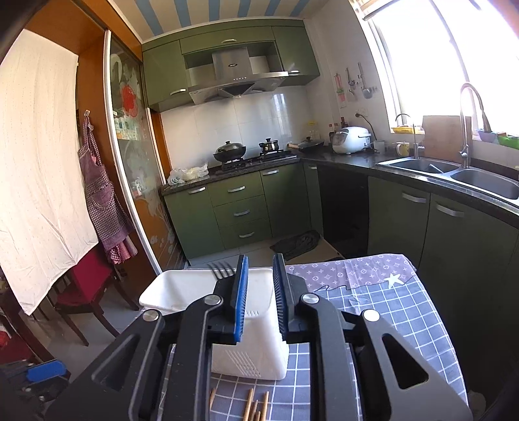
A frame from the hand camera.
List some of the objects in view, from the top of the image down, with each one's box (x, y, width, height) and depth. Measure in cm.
- stainless steel range hood: [188, 47, 100, 58]; 159.3 cm
- checkered apron: [78, 116, 56, 137]; 100.3 cm
- white rice cooker: [332, 126, 38, 28]; 132.9 cm
- small cooking pot: [259, 138, 20, 16]; 187.8 cm
- small cooking pot: [213, 141, 33, 22]; 174.6 cm
- white plastic basket: [139, 268, 150, 112]; 15.8 cm

